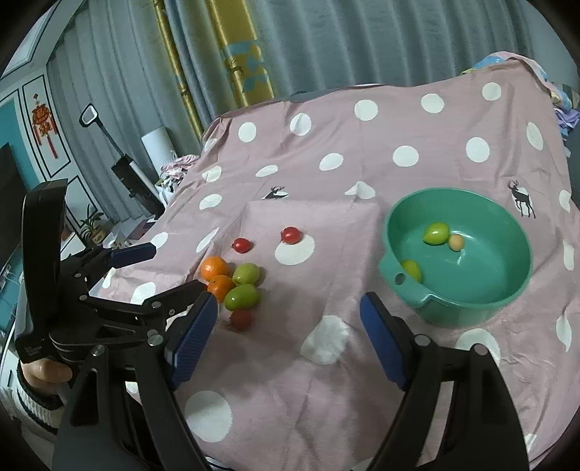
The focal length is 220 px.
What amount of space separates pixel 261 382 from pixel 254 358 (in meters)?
0.03

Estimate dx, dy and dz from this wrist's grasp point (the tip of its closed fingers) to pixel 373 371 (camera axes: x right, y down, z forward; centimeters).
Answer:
(7.9, 9.4, 4.7)

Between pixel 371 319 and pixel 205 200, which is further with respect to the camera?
pixel 205 200

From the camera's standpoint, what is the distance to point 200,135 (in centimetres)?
114.6

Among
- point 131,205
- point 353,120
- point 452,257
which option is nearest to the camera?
point 452,257

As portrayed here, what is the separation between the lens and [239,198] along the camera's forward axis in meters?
0.56

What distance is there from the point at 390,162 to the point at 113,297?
0.75 metres

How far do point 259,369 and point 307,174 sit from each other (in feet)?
1.58

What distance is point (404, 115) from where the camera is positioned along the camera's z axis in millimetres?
484

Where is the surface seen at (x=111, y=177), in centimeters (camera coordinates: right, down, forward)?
(-169.0, -55.5, 152.0)

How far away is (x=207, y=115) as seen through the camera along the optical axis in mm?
987

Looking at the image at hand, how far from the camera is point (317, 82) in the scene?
85.8cm

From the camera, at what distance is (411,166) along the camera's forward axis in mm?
464

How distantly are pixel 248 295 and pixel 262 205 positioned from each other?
223 mm

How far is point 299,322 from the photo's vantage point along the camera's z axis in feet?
0.87

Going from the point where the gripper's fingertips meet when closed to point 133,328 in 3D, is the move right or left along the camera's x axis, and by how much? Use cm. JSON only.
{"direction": "left", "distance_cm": 9.6}

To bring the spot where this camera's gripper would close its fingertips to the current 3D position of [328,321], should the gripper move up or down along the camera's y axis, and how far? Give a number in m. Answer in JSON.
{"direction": "down", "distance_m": 0.057}

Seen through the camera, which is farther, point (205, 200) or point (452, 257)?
point (205, 200)

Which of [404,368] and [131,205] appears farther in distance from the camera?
[131,205]

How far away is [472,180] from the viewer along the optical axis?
367mm

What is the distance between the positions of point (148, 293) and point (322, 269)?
347 mm

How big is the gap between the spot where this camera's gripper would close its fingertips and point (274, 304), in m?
0.18

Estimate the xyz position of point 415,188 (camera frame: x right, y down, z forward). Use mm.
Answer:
(262, -101, 409)

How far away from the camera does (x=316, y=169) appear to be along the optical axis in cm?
57.8

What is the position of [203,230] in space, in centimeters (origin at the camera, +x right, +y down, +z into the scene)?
(-20.3, -1.3, 48.7)

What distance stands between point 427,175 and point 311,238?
316 millimetres

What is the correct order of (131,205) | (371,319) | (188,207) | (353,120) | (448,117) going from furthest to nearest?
(131,205), (188,207), (353,120), (448,117), (371,319)
